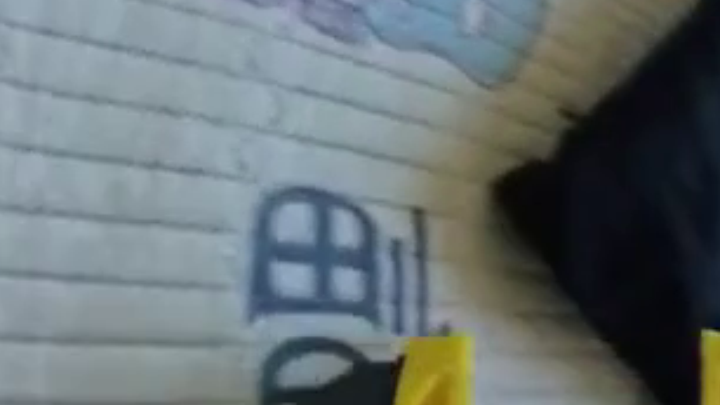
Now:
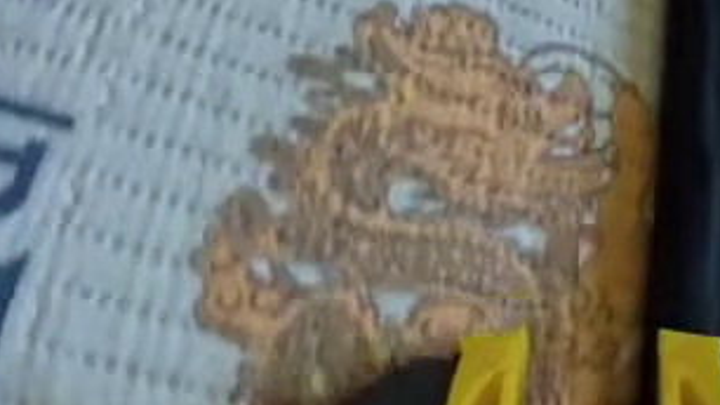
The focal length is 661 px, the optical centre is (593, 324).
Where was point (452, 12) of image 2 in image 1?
out of view
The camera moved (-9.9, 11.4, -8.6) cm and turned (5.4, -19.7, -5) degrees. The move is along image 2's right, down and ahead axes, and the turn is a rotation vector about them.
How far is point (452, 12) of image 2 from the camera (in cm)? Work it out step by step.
In image 1: out of view, so can't triangulate
Estimated depth ≈ 17.4 cm
